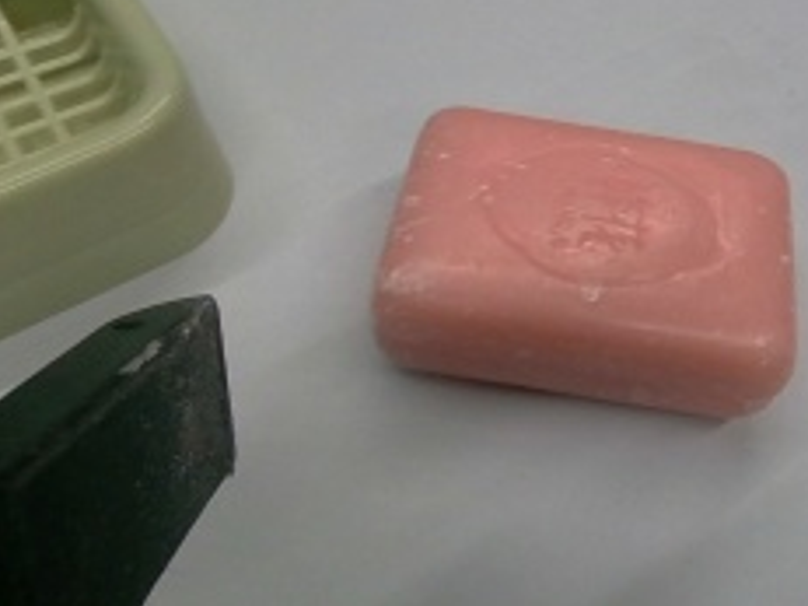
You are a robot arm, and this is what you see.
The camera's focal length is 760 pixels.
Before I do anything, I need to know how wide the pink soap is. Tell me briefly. The pink soap: about 7.2 cm.
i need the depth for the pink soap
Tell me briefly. Its depth is about 13.3 cm.
